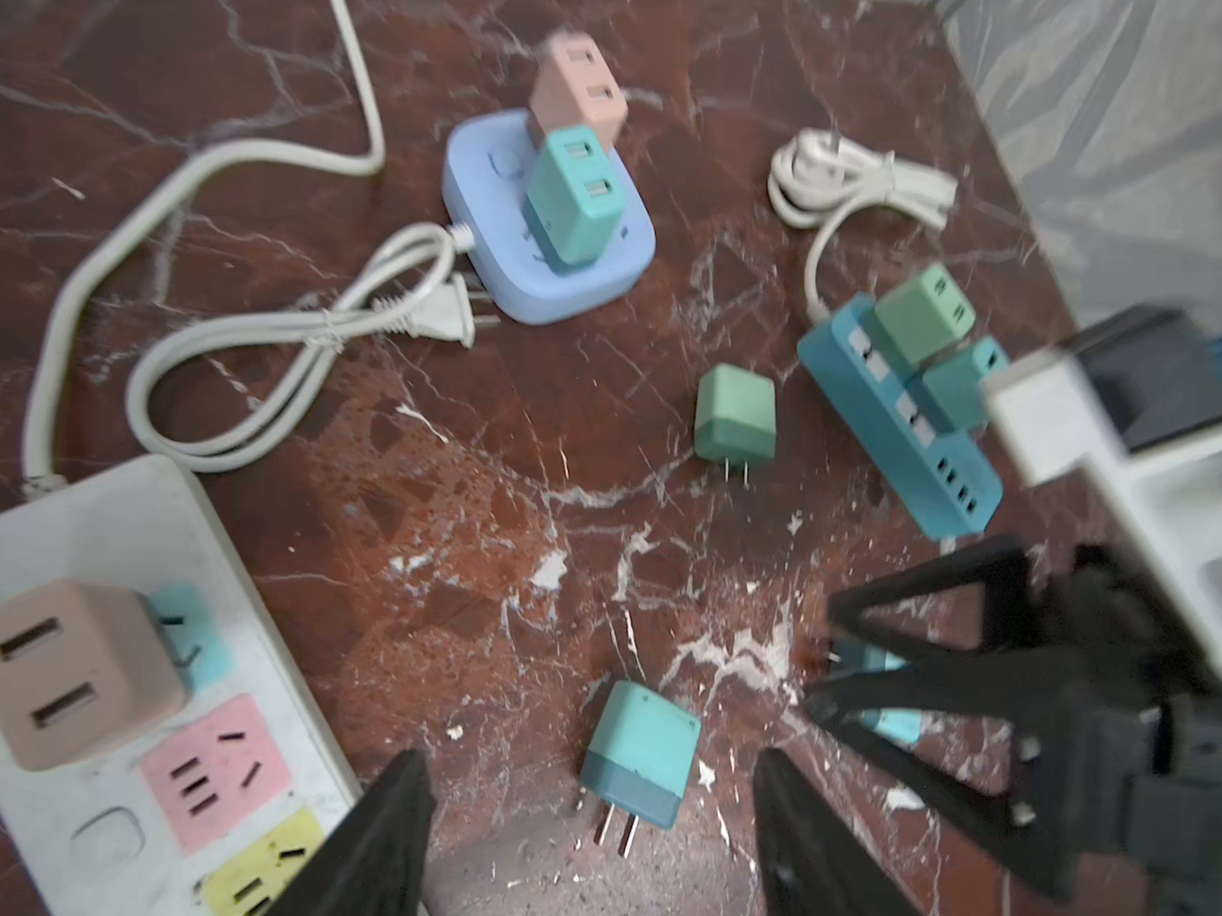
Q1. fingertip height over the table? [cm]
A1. Approximately 16.0 cm.

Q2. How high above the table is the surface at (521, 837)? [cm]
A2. Approximately 0.0 cm.

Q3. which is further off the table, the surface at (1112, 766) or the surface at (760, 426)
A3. The surface at (1112, 766).

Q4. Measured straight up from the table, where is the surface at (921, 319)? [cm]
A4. Approximately 6.5 cm.

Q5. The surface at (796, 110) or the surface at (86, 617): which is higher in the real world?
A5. The surface at (86, 617).

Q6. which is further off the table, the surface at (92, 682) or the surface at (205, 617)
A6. The surface at (92, 682).

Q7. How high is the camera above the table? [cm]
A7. Approximately 25.7 cm.

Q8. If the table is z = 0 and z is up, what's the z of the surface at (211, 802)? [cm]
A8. Approximately 3.1 cm.

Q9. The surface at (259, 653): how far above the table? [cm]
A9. Approximately 3.0 cm.

